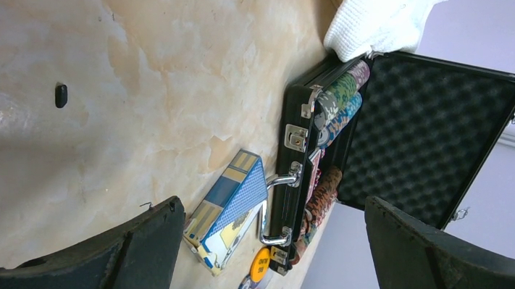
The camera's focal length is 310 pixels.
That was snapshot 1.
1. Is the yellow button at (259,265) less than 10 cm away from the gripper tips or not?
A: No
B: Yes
A
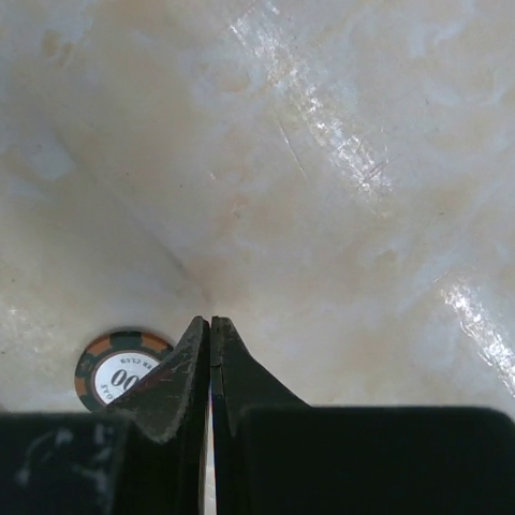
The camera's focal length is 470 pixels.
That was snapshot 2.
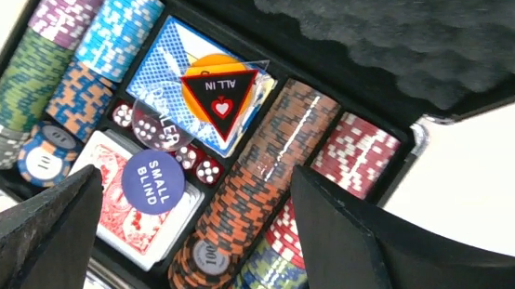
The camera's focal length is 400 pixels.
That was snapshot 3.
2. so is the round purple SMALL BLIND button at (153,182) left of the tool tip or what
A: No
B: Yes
B
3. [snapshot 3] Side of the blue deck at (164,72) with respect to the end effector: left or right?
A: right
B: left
B
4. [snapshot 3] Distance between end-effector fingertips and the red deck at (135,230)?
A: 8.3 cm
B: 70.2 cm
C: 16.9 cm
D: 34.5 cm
C
